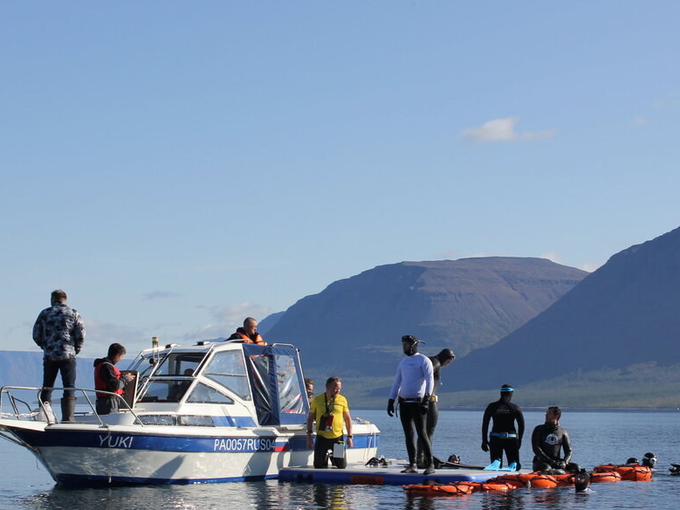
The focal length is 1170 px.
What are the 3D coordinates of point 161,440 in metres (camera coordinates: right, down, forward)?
(-3.79, 3.93, 24.80)

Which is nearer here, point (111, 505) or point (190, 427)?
point (111, 505)

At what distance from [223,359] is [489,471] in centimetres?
669

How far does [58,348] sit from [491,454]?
10.5 m

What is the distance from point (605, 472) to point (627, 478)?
715 mm

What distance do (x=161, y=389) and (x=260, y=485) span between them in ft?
11.3

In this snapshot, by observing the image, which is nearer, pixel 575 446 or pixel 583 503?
pixel 583 503

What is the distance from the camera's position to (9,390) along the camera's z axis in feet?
83.6

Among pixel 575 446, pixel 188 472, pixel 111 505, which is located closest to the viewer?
pixel 111 505

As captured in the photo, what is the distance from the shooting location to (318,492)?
79.4 ft

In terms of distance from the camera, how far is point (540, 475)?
2610 cm

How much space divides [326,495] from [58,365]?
6.08 metres

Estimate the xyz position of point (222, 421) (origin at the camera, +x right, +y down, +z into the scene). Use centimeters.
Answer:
(-268, 379, 2658)

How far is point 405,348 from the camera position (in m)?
24.6

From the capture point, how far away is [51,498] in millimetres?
23609

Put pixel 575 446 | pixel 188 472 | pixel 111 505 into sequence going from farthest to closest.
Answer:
pixel 575 446
pixel 188 472
pixel 111 505

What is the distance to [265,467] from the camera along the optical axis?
89.4ft

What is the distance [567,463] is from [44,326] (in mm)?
13119

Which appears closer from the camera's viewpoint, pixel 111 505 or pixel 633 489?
pixel 111 505

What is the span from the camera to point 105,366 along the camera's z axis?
1007 inches

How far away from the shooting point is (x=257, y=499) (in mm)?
22529

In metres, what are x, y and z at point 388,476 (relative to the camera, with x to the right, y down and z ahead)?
(1.04, 4.78, 25.11)

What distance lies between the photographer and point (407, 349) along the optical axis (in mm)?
24762
